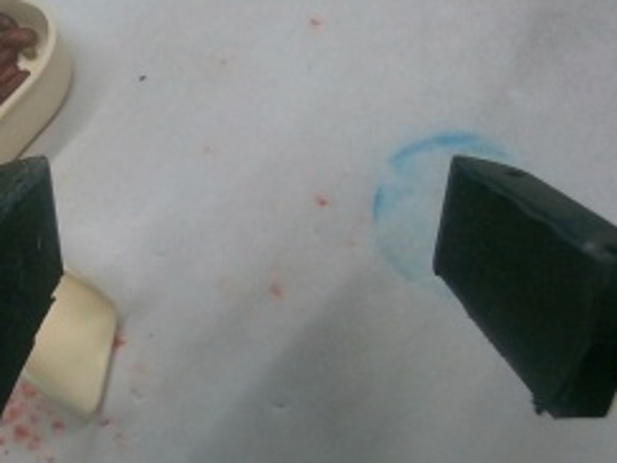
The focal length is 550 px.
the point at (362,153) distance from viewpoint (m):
0.165
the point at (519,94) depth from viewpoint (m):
0.169
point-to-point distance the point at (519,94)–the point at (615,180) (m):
0.035
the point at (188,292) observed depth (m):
0.150
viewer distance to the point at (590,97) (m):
0.166
